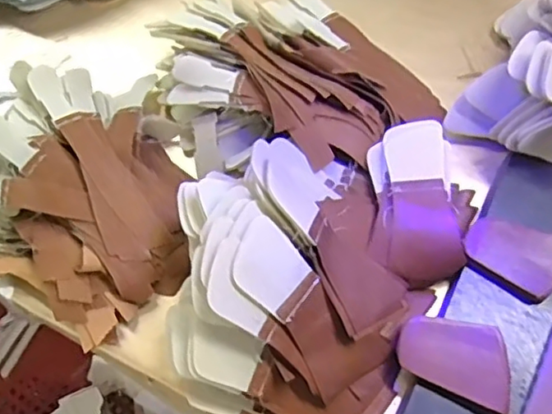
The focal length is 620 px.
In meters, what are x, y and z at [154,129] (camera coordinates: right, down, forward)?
(-0.112, -0.072, 0.575)

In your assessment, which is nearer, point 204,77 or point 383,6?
point 204,77

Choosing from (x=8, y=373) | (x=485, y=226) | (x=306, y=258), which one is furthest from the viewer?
(x=8, y=373)

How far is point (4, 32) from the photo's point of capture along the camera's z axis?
64.8 centimetres

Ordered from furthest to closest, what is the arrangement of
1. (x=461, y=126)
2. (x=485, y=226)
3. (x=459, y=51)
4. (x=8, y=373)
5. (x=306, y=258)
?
(x=8, y=373) > (x=459, y=51) > (x=461, y=126) > (x=485, y=226) > (x=306, y=258)

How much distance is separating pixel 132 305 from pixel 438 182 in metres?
0.268

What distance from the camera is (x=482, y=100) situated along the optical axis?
0.535 m

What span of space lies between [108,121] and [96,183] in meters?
0.066

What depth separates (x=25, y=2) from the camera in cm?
62.9

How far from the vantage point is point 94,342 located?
492mm

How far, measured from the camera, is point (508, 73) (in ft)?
1.669

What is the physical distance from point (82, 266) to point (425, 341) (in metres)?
0.274

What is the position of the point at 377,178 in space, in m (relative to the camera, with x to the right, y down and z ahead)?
(0.085, -0.024, 0.515)

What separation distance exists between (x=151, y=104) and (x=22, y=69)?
115 millimetres

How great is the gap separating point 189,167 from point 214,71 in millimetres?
89

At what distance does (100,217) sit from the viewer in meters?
0.505

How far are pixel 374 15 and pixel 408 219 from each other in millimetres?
253

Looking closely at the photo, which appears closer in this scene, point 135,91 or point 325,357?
point 325,357

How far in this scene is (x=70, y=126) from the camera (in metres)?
0.517

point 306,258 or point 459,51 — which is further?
point 459,51

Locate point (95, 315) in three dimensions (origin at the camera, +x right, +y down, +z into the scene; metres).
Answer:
(-0.144, 0.087, 0.493)

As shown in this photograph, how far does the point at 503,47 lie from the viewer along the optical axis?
61.1cm

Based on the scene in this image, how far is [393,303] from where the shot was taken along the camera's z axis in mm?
476
